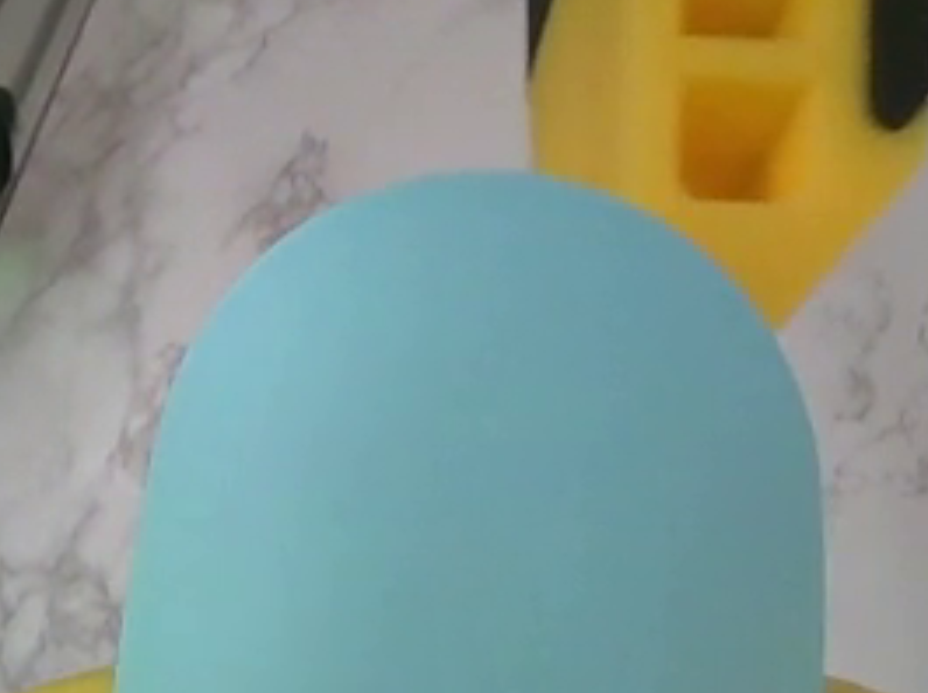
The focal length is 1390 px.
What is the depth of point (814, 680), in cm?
7.8
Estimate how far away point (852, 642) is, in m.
0.407
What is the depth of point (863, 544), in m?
0.431
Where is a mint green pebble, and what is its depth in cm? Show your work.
Position in the image: (467, 687)
Endpoints: (127, 616), (821, 616)
Size in pixels = 821 - 127 = 694 px
Actual size ~ 3.9 cm
Depth = focal length * actual size / size in pixels = 1390 * 3.9 / 694 = 7.8 cm
